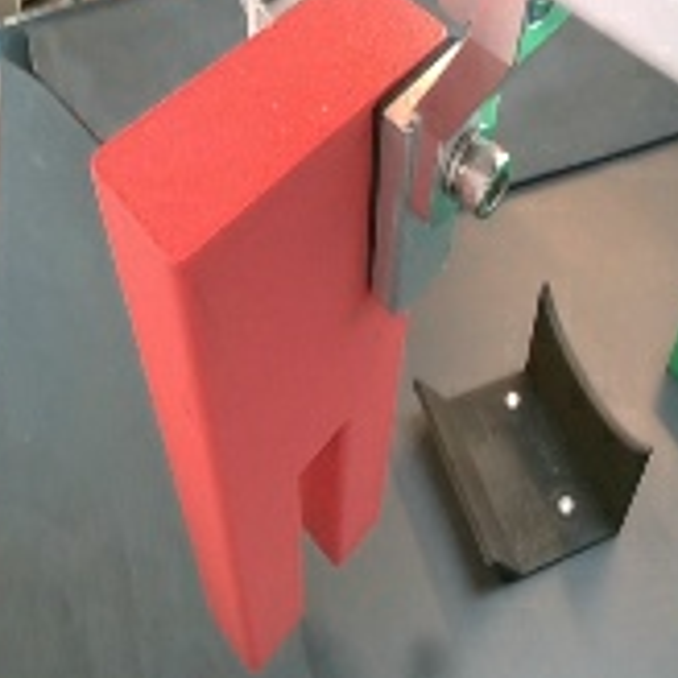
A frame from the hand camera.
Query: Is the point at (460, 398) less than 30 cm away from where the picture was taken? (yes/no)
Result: no
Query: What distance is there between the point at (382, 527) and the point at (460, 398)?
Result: ~0.10 m
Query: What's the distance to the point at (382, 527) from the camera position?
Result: ~0.46 m
